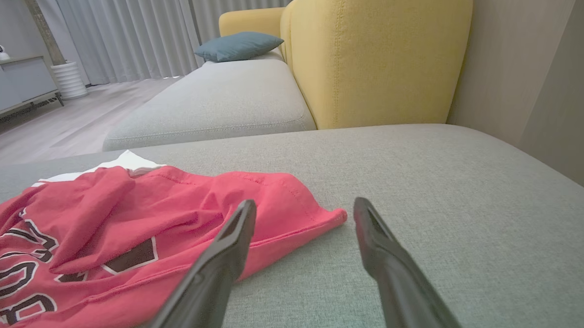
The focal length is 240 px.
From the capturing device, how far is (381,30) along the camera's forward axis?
1.567 ft

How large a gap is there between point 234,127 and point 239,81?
0.356 metres

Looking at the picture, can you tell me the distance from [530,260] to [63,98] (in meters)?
3.849

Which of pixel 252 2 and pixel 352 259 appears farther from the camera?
pixel 252 2

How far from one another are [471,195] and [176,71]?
3931 mm

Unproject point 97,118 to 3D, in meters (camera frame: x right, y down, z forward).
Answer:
(-1.574, -0.366, 2.012)

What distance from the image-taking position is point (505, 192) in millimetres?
247

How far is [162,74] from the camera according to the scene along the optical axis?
3.513m

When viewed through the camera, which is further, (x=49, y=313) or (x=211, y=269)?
(x=49, y=313)

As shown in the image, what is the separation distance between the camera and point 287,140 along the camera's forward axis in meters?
0.403

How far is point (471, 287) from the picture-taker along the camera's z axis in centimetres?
16.0

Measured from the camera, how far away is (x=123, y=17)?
3193 mm

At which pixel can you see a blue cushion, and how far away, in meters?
[237, 45], 1.587 meters

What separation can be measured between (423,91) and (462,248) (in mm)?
443

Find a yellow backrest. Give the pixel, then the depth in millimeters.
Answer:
(380, 54), 497 millimeters

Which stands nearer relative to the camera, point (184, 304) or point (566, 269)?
point (184, 304)

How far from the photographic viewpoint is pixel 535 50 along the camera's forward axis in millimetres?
390

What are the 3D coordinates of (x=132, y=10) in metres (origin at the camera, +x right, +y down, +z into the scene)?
(-1.975, -1.907, 3.162)

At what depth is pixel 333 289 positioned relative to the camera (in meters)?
0.168
